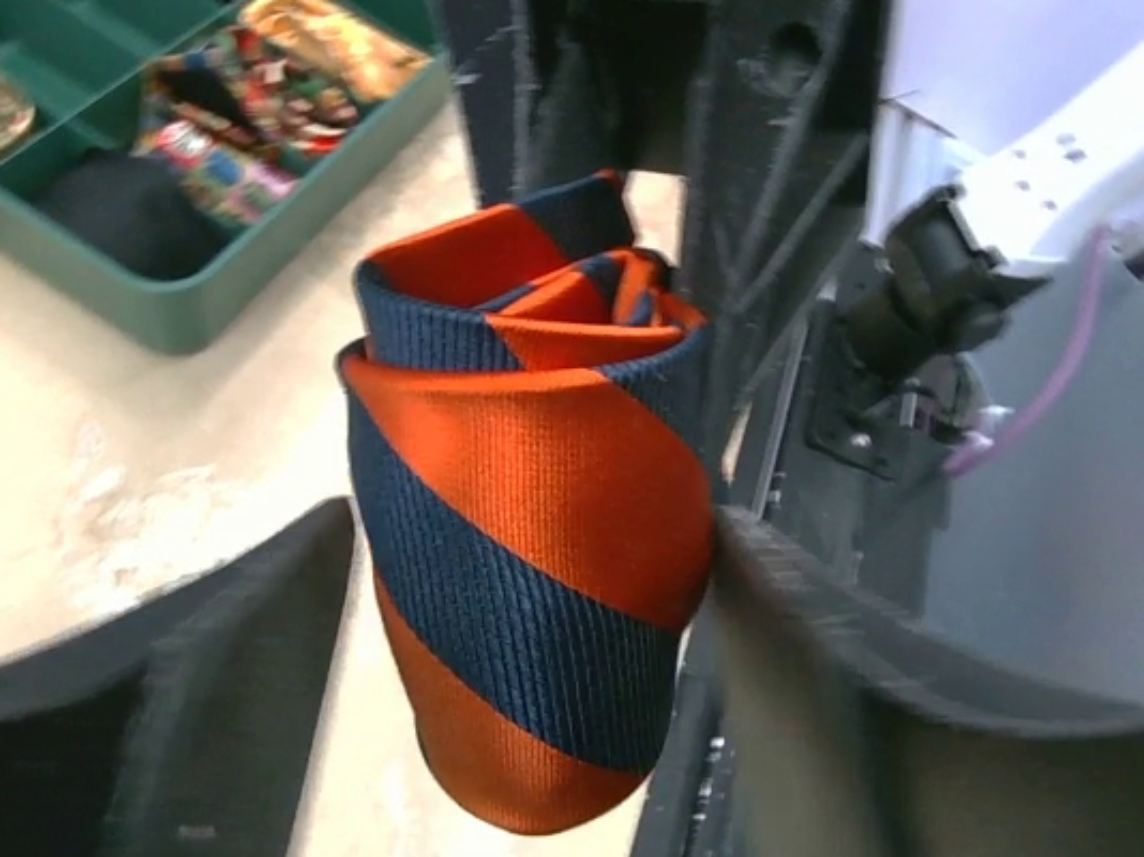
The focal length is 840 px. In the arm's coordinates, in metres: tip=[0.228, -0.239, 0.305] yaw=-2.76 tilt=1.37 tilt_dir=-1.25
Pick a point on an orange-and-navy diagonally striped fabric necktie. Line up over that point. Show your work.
Orange-and-navy diagonally striped fabric necktie: pixel (534, 495)
Where the gripper would land: (529, 517)
Gap right in the picture ~ -0.012 m
Gap up in the picture ~ -0.016 m, ignoring height (the point only appears above the landing spot because of the viewpoint)
Picture right, in the arm's axes = (cos(yaw), sin(yaw)) = (cos(-2.76), sin(-2.76)) = (-0.928, -0.372)
Picture up, in the arm's axes = (-sin(yaw), cos(yaw)) = (0.372, -0.928)
Move = gap right * picture right + gap up * picture up = -0.012 * (-0.928, -0.372) + (-0.016) * (0.372, -0.928) = (0.005, 0.019) m
Target = tip + move = (0.228, -0.239) + (0.005, 0.019) = (0.233, -0.220) m
Length of the move = sqrt(0.005**2 + 0.019**2) = 0.01965 m
Already lined up (within 0.02 m)? 0.01965 < 0.02, so yes
